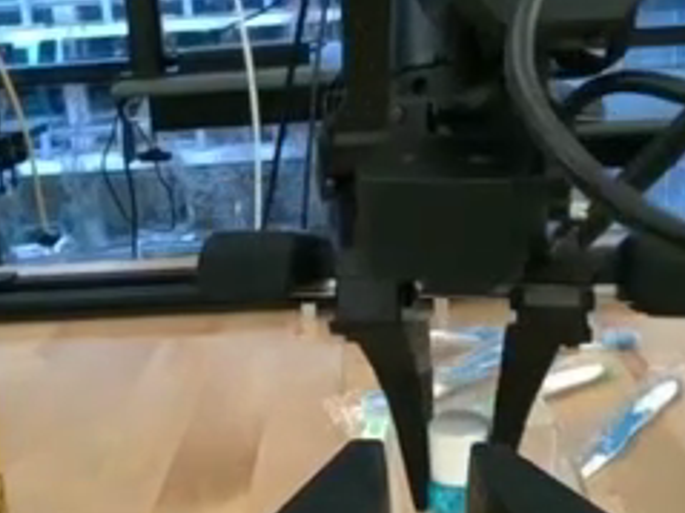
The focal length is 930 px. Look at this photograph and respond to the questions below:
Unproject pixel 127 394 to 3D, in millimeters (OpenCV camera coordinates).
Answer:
(-145, 93, 621)

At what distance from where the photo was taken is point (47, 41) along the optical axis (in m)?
3.40

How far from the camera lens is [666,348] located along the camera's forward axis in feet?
2.11

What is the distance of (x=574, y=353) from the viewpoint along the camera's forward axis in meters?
0.64

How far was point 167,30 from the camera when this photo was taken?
129.9cm

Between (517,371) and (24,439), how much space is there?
356 millimetres

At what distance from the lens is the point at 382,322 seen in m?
0.32

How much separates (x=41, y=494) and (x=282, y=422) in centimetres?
14.6

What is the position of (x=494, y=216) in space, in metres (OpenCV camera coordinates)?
(0.044, -0.011, 0.268)

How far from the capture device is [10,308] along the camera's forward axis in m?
0.78

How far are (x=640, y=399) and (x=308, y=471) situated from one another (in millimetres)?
205

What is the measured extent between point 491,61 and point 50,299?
576mm

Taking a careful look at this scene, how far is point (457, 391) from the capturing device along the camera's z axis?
1.920 feet

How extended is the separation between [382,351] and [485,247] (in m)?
0.07

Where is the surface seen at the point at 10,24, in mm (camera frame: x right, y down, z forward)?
(-1195, -830, 3380)

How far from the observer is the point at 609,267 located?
31.9 cm

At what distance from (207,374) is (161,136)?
2.466 ft

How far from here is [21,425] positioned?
1.893ft
